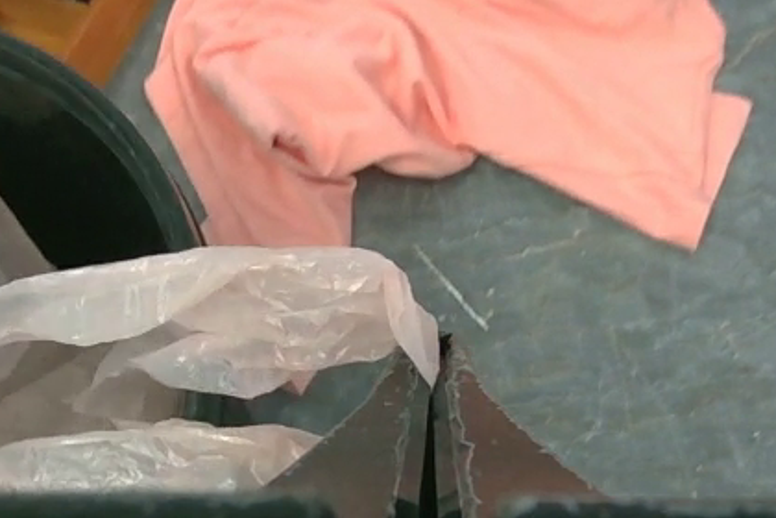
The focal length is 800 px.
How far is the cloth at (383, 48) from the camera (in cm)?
54.6
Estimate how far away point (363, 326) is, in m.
0.14
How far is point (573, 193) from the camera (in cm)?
50.7
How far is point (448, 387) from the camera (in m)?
0.11
